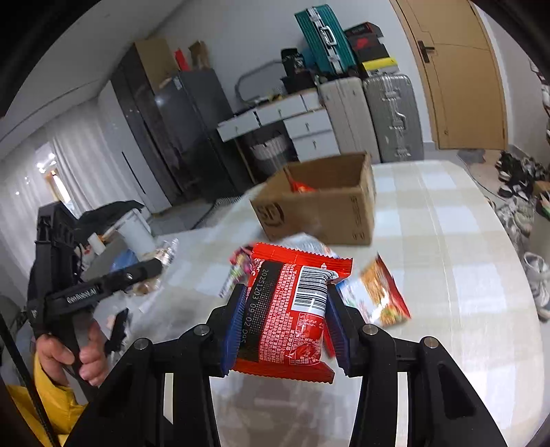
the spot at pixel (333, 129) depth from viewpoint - 1392 millimeters
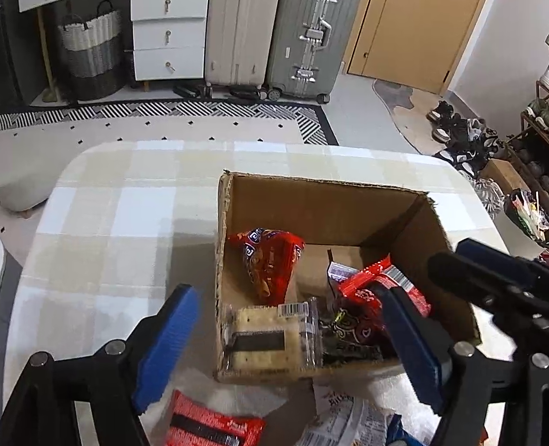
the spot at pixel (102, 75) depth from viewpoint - 1118 millimeters
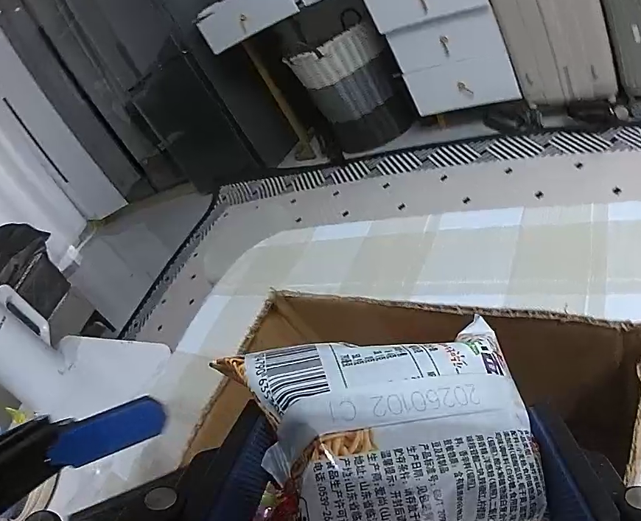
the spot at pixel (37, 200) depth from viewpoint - 2687 millimeters
